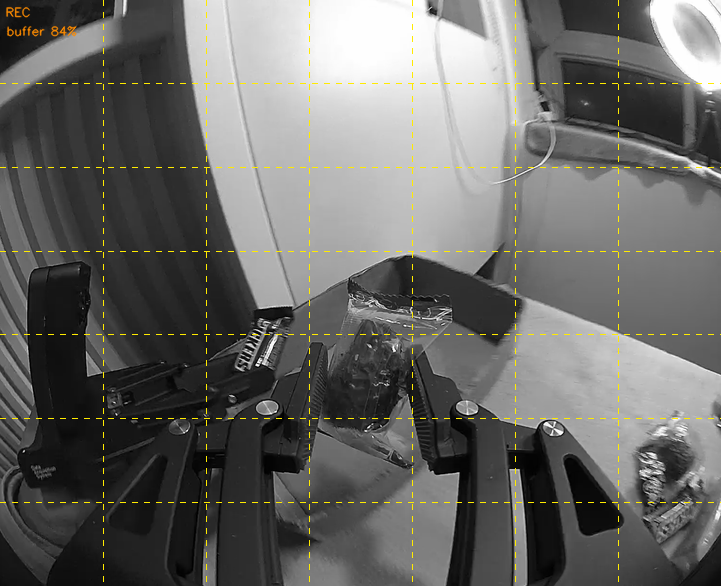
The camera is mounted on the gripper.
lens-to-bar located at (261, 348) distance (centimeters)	20
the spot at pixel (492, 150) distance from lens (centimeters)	52
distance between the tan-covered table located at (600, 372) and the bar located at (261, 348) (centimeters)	31
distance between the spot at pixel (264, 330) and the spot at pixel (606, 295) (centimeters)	77
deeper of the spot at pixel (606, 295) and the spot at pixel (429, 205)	spot at pixel (606, 295)
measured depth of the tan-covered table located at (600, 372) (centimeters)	21
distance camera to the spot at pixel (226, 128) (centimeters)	18
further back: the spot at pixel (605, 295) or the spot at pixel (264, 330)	spot at pixel (605, 295)
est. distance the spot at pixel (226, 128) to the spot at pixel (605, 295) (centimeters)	82
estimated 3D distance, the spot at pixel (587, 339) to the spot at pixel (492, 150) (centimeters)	45
